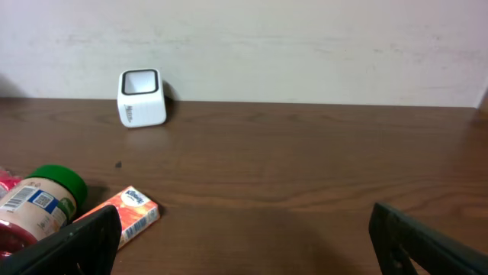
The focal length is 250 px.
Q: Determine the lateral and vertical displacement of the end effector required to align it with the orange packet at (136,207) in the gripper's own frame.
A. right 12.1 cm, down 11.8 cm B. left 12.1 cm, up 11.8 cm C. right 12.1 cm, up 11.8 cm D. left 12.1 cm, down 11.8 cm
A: D
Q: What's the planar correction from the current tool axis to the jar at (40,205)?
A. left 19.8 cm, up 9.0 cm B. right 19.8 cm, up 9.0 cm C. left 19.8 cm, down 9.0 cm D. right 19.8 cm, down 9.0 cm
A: C
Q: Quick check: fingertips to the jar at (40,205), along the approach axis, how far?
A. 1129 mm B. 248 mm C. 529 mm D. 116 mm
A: D
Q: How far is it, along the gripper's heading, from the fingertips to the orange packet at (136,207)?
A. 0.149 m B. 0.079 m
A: A
